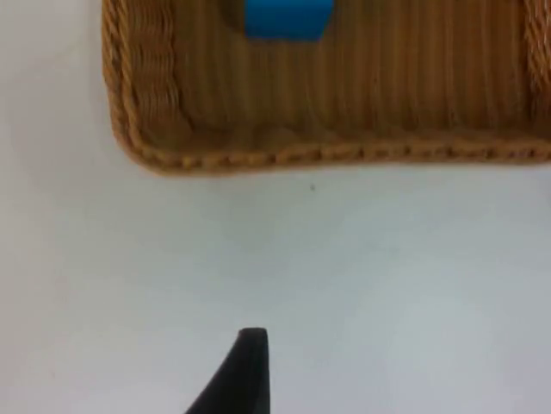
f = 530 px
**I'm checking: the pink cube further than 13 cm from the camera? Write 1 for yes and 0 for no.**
No pink cube in view, so I can't say.

**How far from the camera would you say the spot at pixel column 164, row 223 is? (in centimetres)**
36.1 cm

**What's the 3D distance the spot at pixel column 467, row 131 to the spot at pixel column 8, row 341? (in centimetres)**
33.0 cm

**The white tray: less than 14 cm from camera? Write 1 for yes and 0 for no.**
I can't answer that: there isn't a white tray in the photo.

**What depth would a depth sensor at the camera report for the blue cube? (in centimetres)**
31.2 cm

